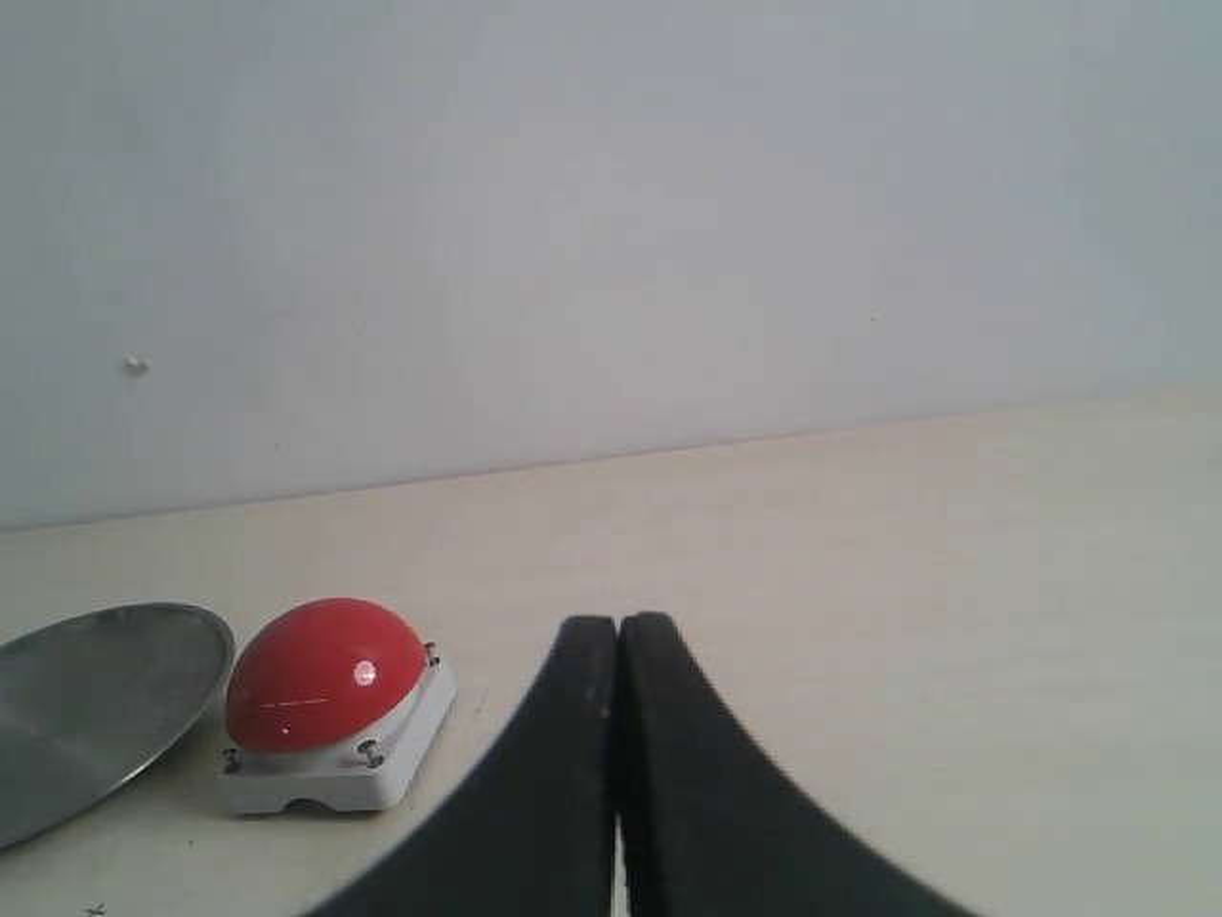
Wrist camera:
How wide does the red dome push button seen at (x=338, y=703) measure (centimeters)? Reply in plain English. The breadth of the red dome push button seen at (x=338, y=703) is about 9.9 centimetres.
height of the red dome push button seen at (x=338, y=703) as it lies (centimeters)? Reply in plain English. As it sits, the red dome push button seen at (x=338, y=703) is 6.9 centimetres tall.
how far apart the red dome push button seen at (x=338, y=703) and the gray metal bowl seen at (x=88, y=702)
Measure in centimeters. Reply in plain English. The distance separating the red dome push button seen at (x=338, y=703) and the gray metal bowl seen at (x=88, y=702) is roughly 21.6 centimetres.
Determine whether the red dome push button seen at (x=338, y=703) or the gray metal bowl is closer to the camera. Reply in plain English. From the camera's viewpoint, the closer of the red dome push button seen at (x=338, y=703) and the gray metal bowl is the red dome push button.
